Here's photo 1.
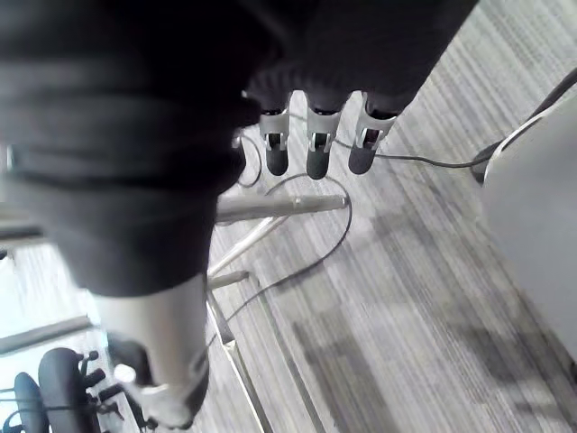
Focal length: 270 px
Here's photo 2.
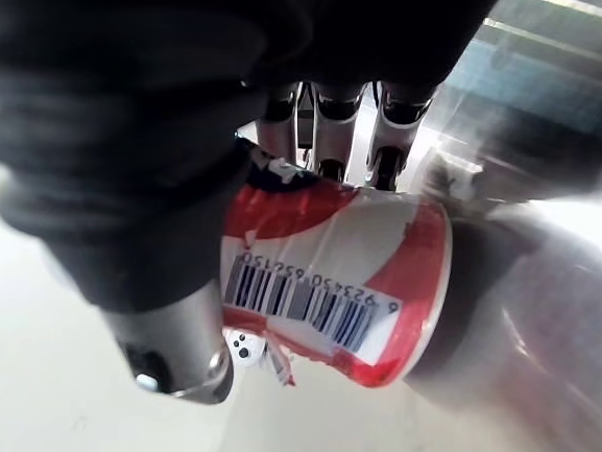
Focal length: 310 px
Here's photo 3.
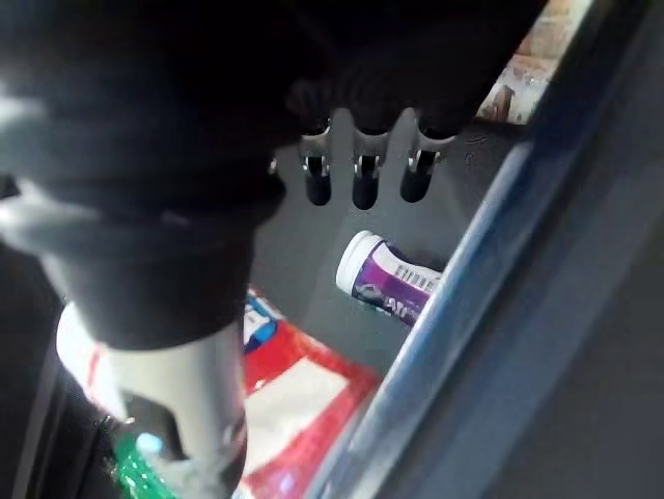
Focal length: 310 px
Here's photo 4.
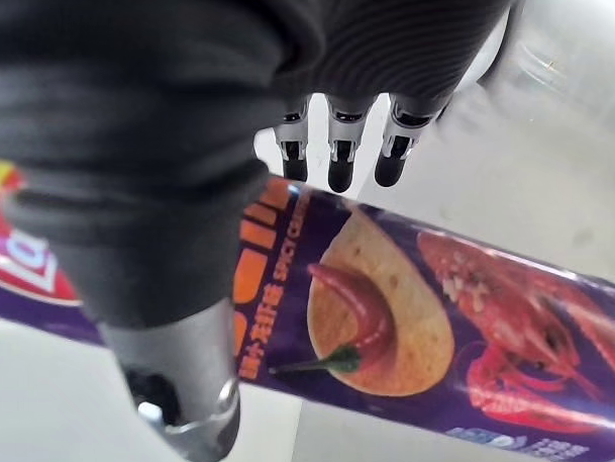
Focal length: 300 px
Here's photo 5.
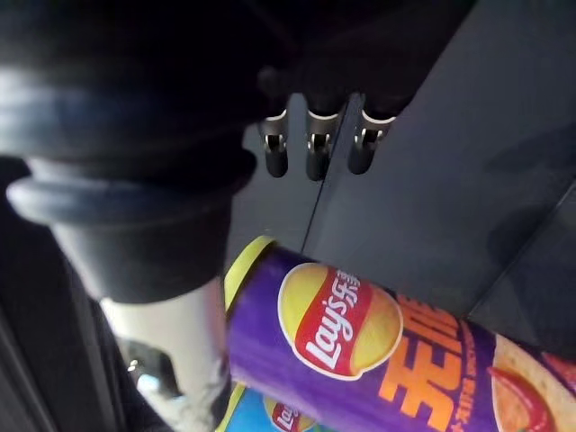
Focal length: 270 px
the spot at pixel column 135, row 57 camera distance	38mm.
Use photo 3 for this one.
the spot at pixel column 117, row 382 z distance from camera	73mm.
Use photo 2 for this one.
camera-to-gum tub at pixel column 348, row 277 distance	99mm.
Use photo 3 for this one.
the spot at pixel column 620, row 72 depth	72mm.
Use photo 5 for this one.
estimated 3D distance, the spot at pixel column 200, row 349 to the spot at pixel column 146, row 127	56mm.
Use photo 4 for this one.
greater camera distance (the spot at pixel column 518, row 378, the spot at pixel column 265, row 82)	The spot at pixel column 518, row 378.
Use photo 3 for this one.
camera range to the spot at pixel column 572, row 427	90mm.
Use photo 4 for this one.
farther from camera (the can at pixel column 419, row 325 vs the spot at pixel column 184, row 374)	The can at pixel column 419, row 325.
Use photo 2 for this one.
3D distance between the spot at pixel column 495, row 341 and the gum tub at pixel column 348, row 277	89mm.
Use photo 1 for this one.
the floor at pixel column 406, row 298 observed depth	599mm.
